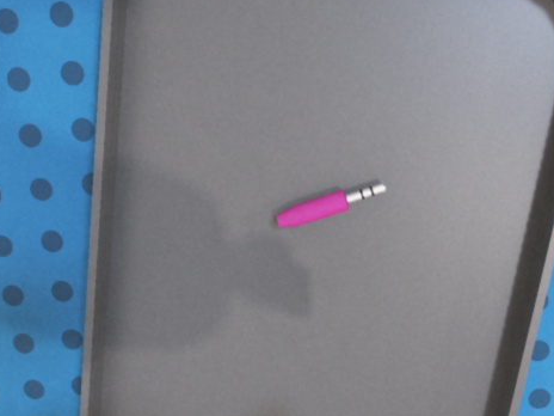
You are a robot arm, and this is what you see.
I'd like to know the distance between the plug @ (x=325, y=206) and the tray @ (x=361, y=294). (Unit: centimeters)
Roughly 3.7 centimeters.

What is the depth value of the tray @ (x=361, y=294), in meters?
It's about 0.192 meters away.

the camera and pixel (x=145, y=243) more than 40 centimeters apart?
No.

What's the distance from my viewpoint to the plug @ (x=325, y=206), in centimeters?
The depth is 18.0 centimeters.

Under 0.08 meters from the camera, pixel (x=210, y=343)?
No.

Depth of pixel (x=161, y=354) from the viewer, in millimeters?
Looks like 205 millimeters.

